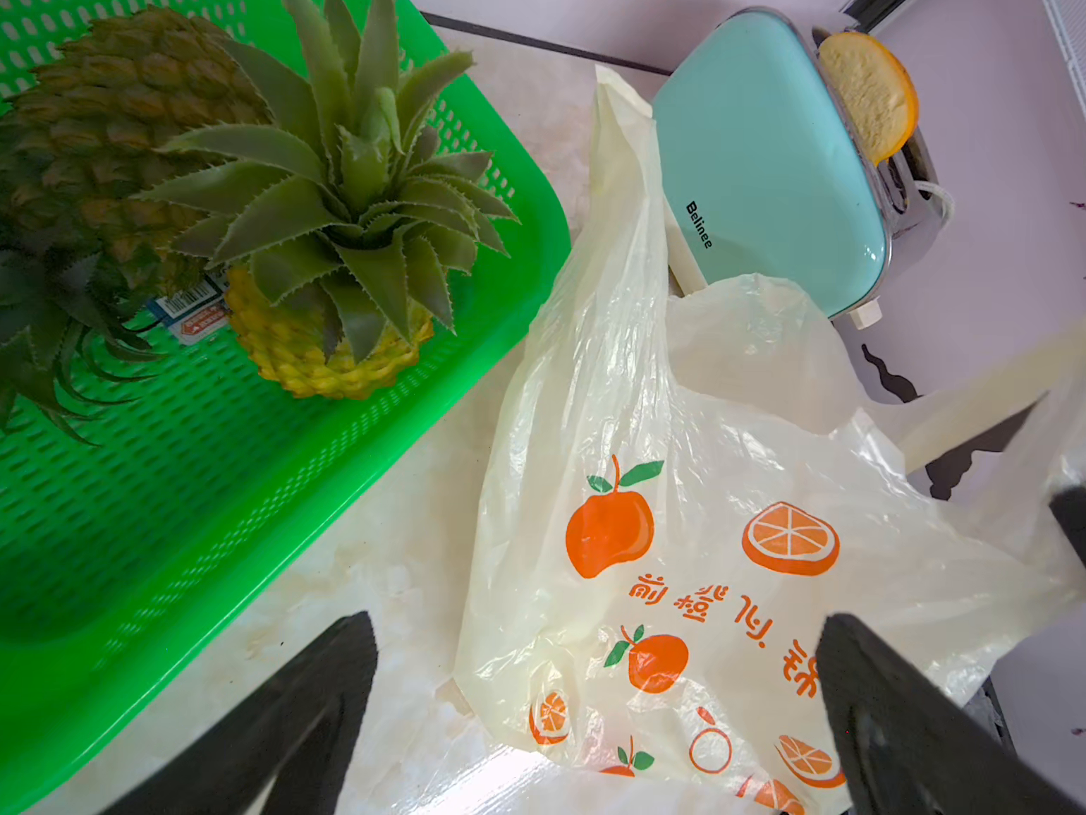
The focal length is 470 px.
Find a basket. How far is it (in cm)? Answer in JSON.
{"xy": [80, 581], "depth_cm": 22.6}
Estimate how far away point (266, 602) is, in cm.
26.4
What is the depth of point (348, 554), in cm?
29.0
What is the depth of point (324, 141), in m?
0.139
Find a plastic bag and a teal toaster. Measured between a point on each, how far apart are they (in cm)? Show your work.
Plastic bag: pixel (700, 502), depth ≈ 24.5 cm
Teal toaster: pixel (780, 198), depth ≈ 38.8 cm
Gap in the image plane ≈ 22.0 cm
Depth gap = 38.8 - 24.5 = 14.3 cm
Distance = √(gap in the image plane² + depth gap²) = √(22.0² + 14.3²) = 26.2 cm
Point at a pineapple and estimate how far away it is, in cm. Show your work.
Pixel: (145, 78)
Edges: (69, 247), (189, 17)
Span in the image = √((189 - 69)² + (247 - 17)²) = 259 px
True span ≈ 11.9 cm
Depth = focal length · true span / span in the image = 470 · 11.9 / 259 = 21.6 cm
